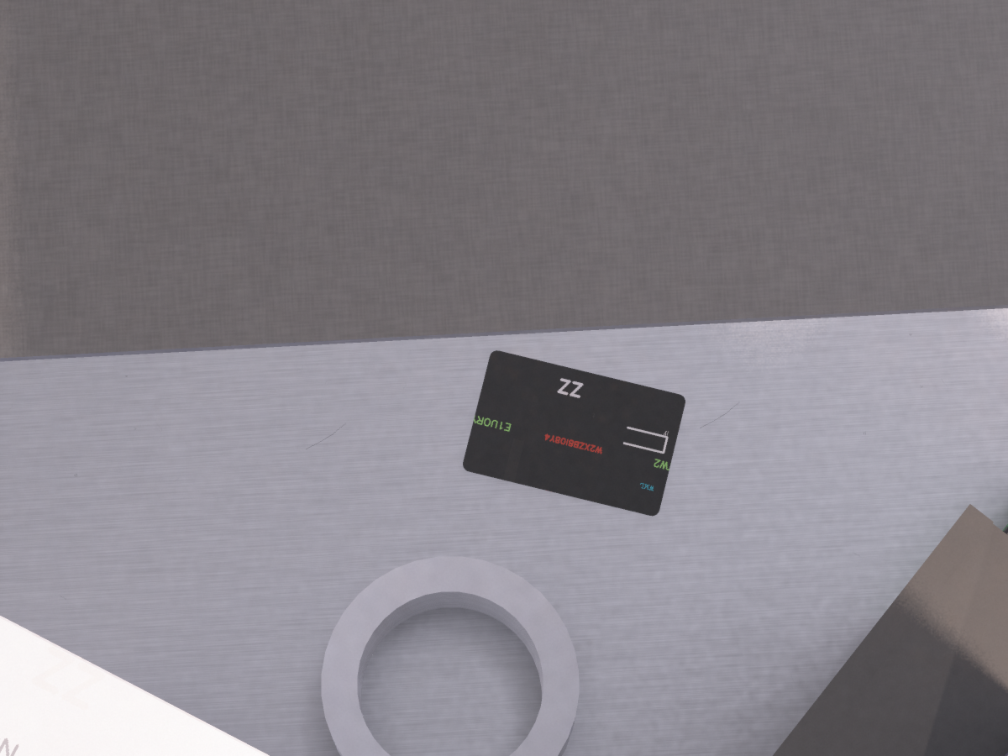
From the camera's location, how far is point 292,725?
153.0cm

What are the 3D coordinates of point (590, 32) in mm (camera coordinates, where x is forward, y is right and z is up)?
(2526, 60, 240)

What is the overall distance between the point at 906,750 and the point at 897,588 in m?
0.31

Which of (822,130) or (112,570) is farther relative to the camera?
(822,130)

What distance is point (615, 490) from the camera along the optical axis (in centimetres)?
154.9

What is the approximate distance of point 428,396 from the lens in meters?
1.56

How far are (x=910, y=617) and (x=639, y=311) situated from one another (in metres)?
1.25

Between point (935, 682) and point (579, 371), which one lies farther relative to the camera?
point (579, 371)

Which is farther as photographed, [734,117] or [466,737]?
[734,117]

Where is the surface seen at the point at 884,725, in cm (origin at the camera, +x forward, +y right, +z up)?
(124.0, 13.0, -11.8)

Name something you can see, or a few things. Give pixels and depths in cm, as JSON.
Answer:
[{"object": "card", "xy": [574, 433], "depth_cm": 155.4}]

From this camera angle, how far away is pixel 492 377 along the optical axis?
1558 mm

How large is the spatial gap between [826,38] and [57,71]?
53.2 cm

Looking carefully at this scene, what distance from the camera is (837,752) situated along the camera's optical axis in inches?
48.74

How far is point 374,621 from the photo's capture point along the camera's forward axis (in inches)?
58.66

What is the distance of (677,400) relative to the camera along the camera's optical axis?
5.107 ft

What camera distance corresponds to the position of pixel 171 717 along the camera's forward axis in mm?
1252

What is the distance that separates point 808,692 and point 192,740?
36.8 centimetres
